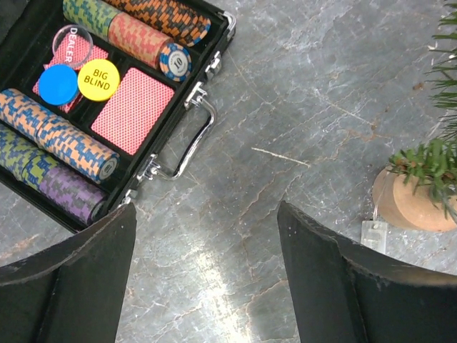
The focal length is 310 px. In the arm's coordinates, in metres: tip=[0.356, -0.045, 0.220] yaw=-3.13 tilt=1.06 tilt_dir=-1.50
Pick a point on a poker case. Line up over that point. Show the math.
Poker case: at (11, 71)
Spot straight below the gripper: (229, 221)
Offset right in the image ≈ -0.254 m
Offset up in the image ≈ 0.178 m
Image right, in the arm's axes = (cos(yaw), sin(yaw)) = (cos(-3.13), sin(-3.13)) = (-1.000, -0.012)
Image up, in the arm's axes = (-sin(yaw), cos(yaw)) = (0.012, -1.000)
Move = offset right × image right + offset up × image up = -0.254 × (-1.000, -0.012) + 0.178 × (0.012, -1.000) = (0.256, -0.175) m
Goal = tip + move = (0.356, -0.045) + (0.256, -0.175) = (0.612, -0.220) m
Length of the move = √(0.256² + (-0.175)²) = 0.310 m
Lined up before moving (within 0.02 m)? 0.310 ≥ 0.02, so no
